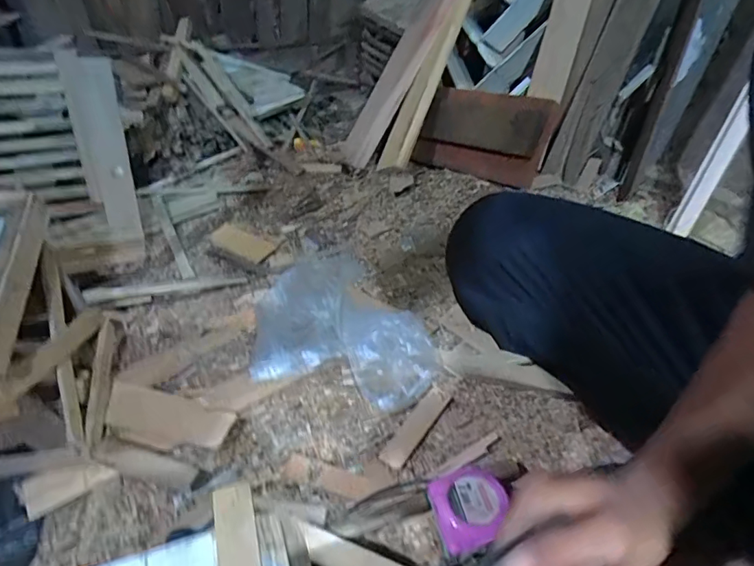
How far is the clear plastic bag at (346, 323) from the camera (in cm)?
77.6
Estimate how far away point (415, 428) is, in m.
0.647
